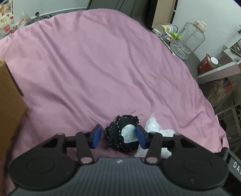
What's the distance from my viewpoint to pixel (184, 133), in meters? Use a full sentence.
Pixel (184, 133) appears at a camera distance of 0.203 m.
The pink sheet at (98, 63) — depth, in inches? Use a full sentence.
The range from the camera to the pink sheet at (98, 63) is 7.6 in.
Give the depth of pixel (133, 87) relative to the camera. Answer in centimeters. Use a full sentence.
Measured from the camera, pixel (133, 87) is 19.8 cm away.
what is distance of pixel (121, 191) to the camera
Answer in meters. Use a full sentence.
In camera coordinates, pixel (121, 191) has a depth of 0.038 m.
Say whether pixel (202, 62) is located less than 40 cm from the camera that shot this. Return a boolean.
false
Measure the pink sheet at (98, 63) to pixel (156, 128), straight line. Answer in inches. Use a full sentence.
The direct distance between the pink sheet at (98, 63) and pixel (156, 128) works out to 5.8 in.
